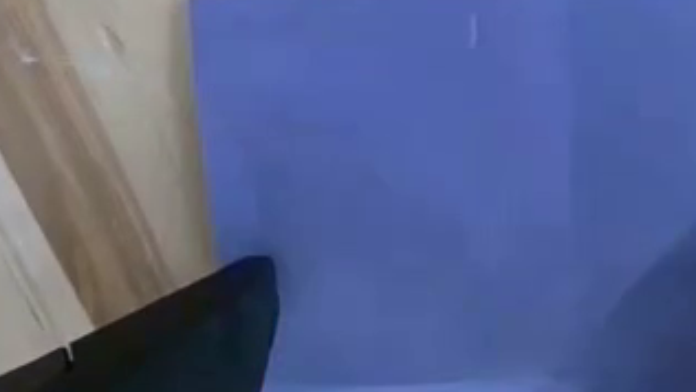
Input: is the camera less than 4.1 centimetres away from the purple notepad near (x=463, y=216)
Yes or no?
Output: no
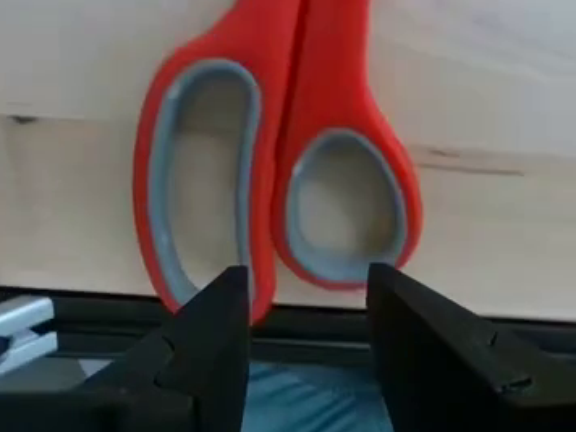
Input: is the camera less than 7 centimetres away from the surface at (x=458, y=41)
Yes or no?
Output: no
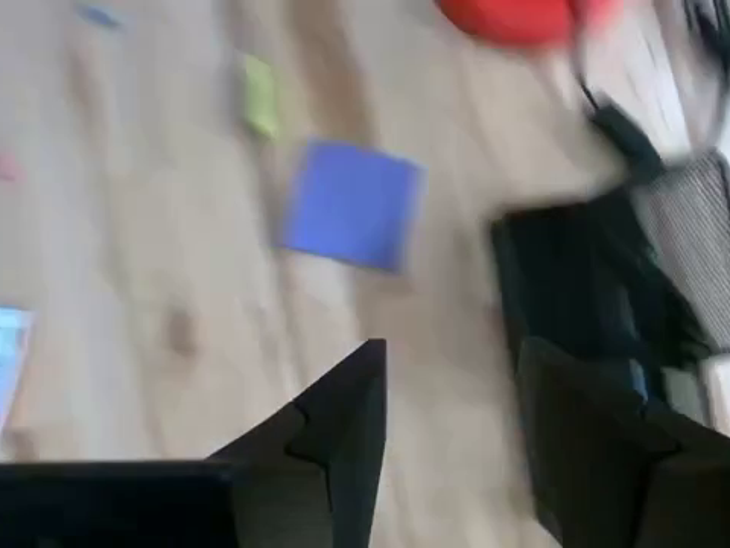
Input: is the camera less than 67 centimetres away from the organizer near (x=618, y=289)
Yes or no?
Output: yes
